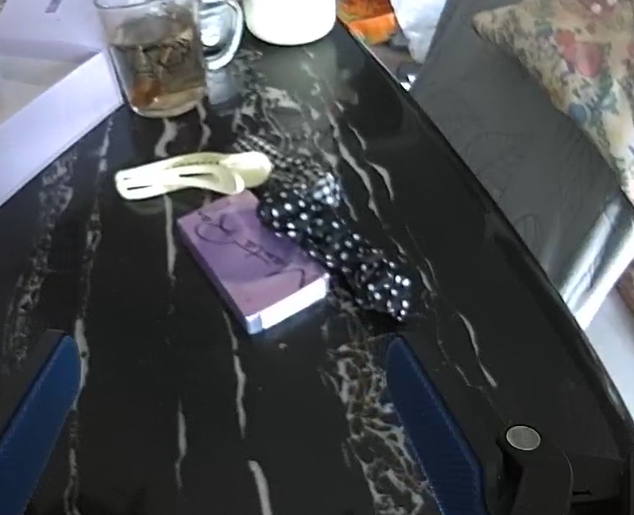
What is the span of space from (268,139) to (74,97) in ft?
0.559

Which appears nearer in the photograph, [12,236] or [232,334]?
[232,334]

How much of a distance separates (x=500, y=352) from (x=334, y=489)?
0.357 feet

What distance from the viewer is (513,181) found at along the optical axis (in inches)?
18.65

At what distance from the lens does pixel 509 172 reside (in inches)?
18.90

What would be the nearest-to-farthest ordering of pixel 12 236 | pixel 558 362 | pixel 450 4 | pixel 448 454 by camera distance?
pixel 448 454, pixel 558 362, pixel 12 236, pixel 450 4

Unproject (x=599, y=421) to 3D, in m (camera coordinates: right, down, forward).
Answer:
(0.146, 0.086, 0.211)

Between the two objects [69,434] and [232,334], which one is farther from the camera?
[232,334]

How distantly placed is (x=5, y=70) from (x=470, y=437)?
1.934ft

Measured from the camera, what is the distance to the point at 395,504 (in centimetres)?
19.4

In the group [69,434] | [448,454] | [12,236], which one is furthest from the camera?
[12,236]

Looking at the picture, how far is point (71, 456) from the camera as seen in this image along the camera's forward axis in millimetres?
203

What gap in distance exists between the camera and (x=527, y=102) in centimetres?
46.1

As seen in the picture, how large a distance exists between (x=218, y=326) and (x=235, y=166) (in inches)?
3.91

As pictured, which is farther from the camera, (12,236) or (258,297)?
(12,236)

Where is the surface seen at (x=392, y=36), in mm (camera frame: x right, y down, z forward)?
(351, -934, 1948)

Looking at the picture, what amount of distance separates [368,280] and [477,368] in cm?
7.3

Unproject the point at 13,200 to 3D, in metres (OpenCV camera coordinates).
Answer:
(-0.236, -0.040, 0.327)

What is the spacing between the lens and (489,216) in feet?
1.008

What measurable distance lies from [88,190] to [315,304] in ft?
0.642

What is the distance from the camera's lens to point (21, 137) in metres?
0.320

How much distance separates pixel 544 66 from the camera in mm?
341

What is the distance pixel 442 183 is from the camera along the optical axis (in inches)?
12.93
